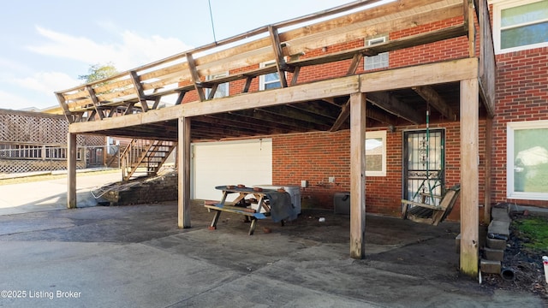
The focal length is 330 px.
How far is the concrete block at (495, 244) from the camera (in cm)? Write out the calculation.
Opposite edges: (486, 243), (506, 245)
Actual size ≈ 25.2 cm
Size in pixels = √((506 - 486)² + (245 - 243)²) = 20 px
Depth = focal length · actual size / size in pixels = 330 · 25.2 / 20 = 415.8 cm
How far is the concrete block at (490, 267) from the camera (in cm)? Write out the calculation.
Opposite edges: (479, 265), (501, 267)
Actual size ≈ 24.9 cm
Size in pixels = √((501 - 479)² + (267 - 265)²) = 22 px
Depth = focal length · actual size / size in pixels = 330 · 24.9 / 22 = 373.5 cm
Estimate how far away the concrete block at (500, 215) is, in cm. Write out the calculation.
Opposite edges: (491, 215), (509, 215)
Actual size ≈ 32.5 cm
Size in pixels = 509 - 491 = 18 px
Depth = focal length · actual size / size in pixels = 330 · 32.5 / 18 = 595.8 cm
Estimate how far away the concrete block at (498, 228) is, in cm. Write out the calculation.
Opposite edges: (488, 226), (509, 229)
Actual size ≈ 30.9 cm
Size in pixels = √((509 - 488)² + (229 - 226)²) = 21 px
Depth = focal length · actual size / size in pixels = 330 · 30.9 / 21 = 485.6 cm
